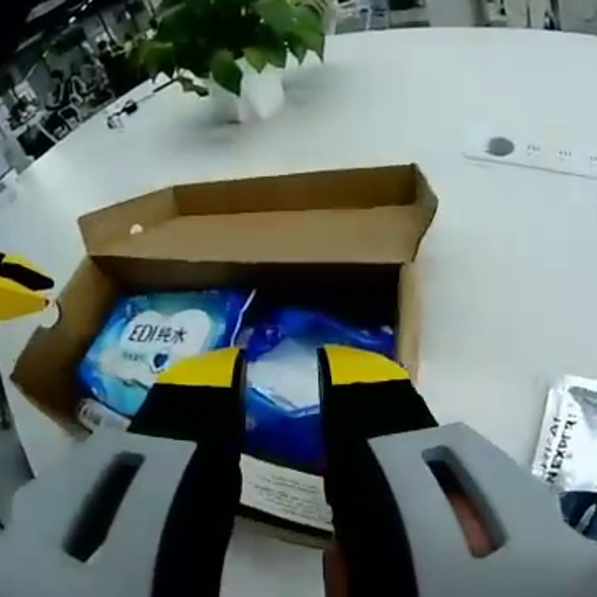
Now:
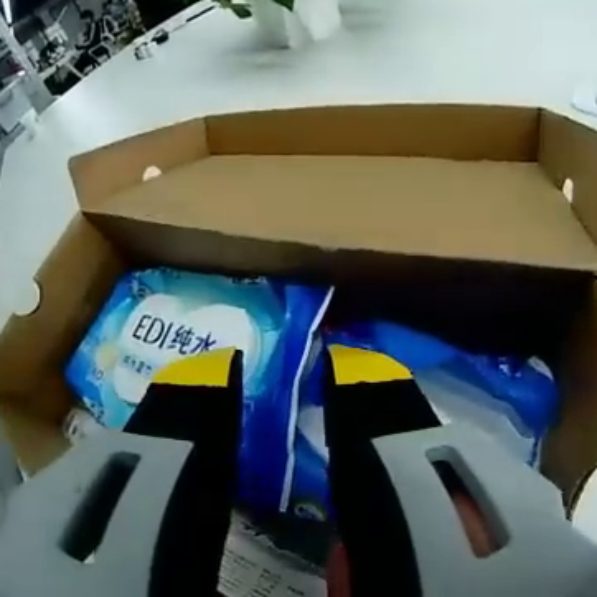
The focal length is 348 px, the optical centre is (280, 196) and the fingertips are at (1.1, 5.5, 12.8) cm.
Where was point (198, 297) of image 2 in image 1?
[174, 307]
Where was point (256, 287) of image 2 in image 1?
[210, 295]
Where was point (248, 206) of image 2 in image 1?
[205, 247]
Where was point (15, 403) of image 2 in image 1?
[37, 396]
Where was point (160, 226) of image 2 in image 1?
[146, 261]
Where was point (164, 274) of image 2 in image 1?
[149, 297]
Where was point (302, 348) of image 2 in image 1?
[234, 328]
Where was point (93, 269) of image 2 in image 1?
[97, 296]
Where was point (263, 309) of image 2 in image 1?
[215, 308]
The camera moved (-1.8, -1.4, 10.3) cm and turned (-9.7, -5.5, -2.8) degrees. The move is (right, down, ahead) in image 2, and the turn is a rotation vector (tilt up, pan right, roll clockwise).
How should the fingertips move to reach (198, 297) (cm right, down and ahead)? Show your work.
In image 1: (174, 307)
Lens distortion: too large to triangulate
Depth ~ 18.2 cm
Right of the camera ~ -4.5 cm
Down from the camera ~ 5.5 cm
From the fingertips = (right, down, depth) - fingertips = (-4.5, 5.5, 18.2) - (1.1, 5.5, 12.8) = (-5.6, 0.0, 5.4) cm
Between the fingers? no
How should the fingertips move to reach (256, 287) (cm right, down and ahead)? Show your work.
In image 1: (210, 295)
Lens distortion: too large to triangulate
Depth ~ 16.2 cm
Right of the camera = (x - centre x) * depth / focal length = (256 - 280) * 16.2 / 348 = -1.1 cm
Down from the camera = (y - centre y) * depth / focal length = (287 - 196) * 16.2 / 348 = 4.2 cm
From the fingertips = (right, down, depth) - fingertips = (-1.1, 4.2, 16.2) - (1.1, 5.5, 12.8) = (-2.2, -1.3, 3.4) cm
Between the fingers? no
